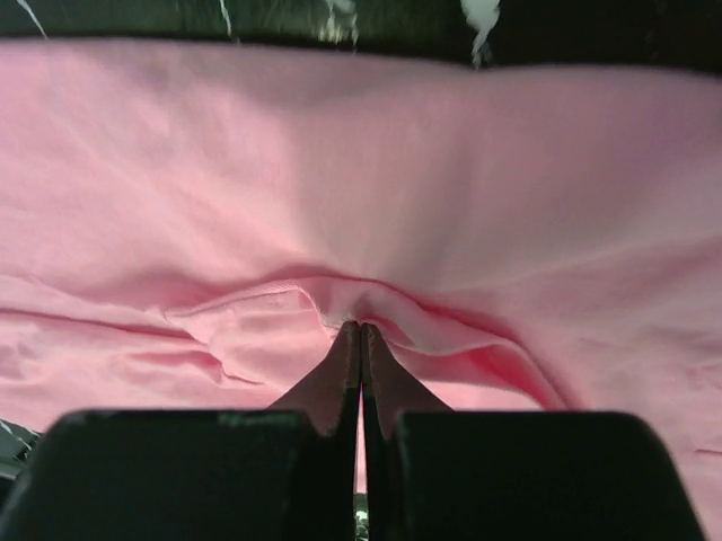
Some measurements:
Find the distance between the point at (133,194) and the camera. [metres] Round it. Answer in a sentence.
It's roughly 0.16 meters from the lens.
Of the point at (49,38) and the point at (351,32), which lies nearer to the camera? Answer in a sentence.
The point at (351,32) is closer to the camera.
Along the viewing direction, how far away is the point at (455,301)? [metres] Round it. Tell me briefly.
Approximately 0.14 meters.
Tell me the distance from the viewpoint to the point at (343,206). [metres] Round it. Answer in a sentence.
It's roughly 0.13 meters from the lens.
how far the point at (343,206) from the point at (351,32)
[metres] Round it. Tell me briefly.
approx 0.05 meters
